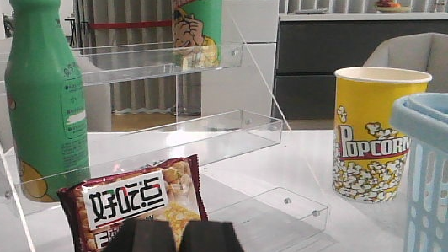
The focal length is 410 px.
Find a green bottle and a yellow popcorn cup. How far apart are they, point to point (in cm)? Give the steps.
Green bottle: pixel (42, 75), depth ~ 34.4 cm
Yellow popcorn cup: pixel (370, 149), depth ~ 55.9 cm
Gap across the image ~ 37.5 cm
Depth gap = 55.9 - 34.4 = 21.5 cm
Straight-line distance = sqrt(gap across the image**2 + depth gap**2) = sqrt(37.5**2 + 21.5**2) = 43.2 cm
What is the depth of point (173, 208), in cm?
39.5
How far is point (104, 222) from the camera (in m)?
0.35
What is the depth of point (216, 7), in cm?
52.4
